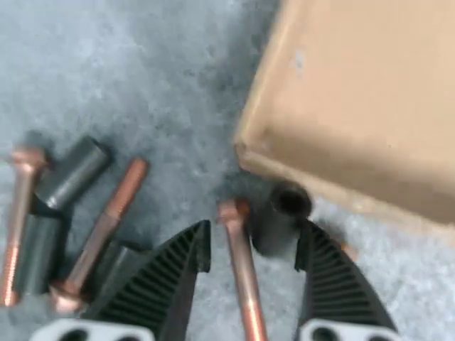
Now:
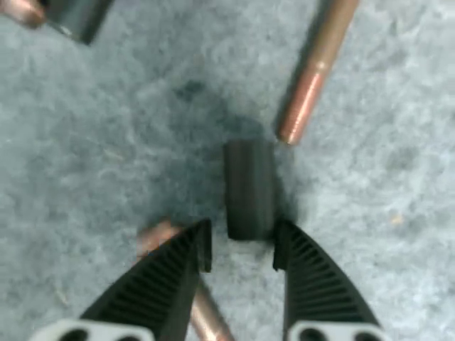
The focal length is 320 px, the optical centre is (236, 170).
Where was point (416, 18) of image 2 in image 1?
[395, 287]
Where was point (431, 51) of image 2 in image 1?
[411, 316]
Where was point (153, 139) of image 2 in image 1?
out of view
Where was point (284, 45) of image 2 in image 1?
[285, 313]
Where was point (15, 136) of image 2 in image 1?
out of view
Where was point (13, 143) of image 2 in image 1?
out of view
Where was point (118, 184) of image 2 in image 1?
out of view
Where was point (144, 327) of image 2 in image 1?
on the gripper
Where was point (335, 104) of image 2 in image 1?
out of view
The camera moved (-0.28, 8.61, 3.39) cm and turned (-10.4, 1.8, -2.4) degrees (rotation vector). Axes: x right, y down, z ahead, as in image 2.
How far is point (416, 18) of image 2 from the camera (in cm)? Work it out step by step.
In image 1: (395, 287)
Lens distortion: small
Corrected for the turn = (395, 287) rotated by (10.4, -1.8, 2.4) degrees = (372, 229)
Parallax in y = 229 - 18 = 211 px
Pixels from centre = 229 - 170 = 59 px
Depth = (focal length * move down - pixels from centre * move ahead) / parallax = (320 * 8.61 - 59 * 3.39) / 211 = (2755.2 - 200.01) / 211 = 2555.19 / 211 = 12.1 cm
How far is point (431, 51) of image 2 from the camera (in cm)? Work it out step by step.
In image 1: (411, 316)
Lens distortion: small
Corrected for the turn = (411, 316) rotated by (10.4, -1.8, 2.4) degrees = (383, 255)
Parallax in y = 255 - 51 = 204 px
Pixels from centre = 255 - 170 = 85 px
Depth = (focal length * move down - pixels from centre * move ahead) / parallax = (320 * 8.61 - 85 * 3.39) / 204 = (2755.2 - 288.15) / 204 = 2467.05 / 204 = 12.1 cm
